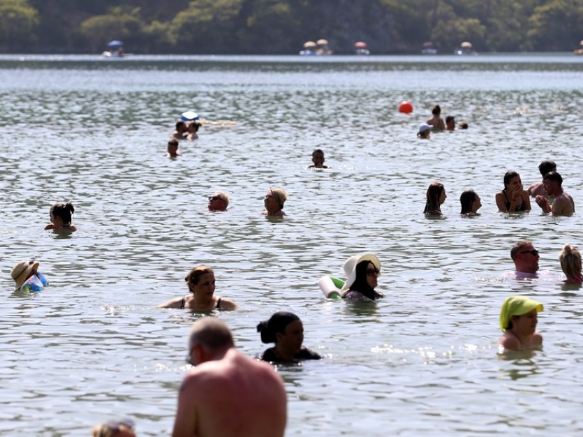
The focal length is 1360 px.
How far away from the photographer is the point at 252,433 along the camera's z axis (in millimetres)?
10854

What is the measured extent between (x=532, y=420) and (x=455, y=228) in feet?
53.8

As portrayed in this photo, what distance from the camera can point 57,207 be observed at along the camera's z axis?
3001 centimetres

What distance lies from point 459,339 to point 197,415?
29.7ft

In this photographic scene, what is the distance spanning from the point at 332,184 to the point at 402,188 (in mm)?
2394

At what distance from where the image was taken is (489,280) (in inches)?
950

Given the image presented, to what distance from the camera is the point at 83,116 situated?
78718 millimetres

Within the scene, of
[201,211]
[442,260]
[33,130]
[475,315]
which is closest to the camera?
[475,315]

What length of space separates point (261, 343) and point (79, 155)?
3473 cm

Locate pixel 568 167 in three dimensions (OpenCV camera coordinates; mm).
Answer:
(9497, -1735, 46703)

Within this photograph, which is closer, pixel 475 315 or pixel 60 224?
pixel 475 315

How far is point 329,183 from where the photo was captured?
1657 inches

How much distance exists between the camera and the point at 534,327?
60.7 feet

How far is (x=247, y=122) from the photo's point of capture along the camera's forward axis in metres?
73.6

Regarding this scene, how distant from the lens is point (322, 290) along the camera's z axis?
2268 cm

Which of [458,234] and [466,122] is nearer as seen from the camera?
[458,234]

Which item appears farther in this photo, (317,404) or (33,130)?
(33,130)

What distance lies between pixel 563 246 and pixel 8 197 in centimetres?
1657

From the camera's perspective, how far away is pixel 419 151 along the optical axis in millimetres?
54425

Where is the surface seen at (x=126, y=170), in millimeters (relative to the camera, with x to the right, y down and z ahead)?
(-5650, -1640, 46520)

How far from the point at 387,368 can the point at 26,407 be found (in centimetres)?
471

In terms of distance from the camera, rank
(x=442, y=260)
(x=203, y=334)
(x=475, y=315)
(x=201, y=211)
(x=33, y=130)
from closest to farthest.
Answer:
(x=203, y=334) < (x=475, y=315) < (x=442, y=260) < (x=201, y=211) < (x=33, y=130)

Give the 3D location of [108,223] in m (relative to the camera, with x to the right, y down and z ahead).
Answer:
(-4.38, 0.11, 32.50)
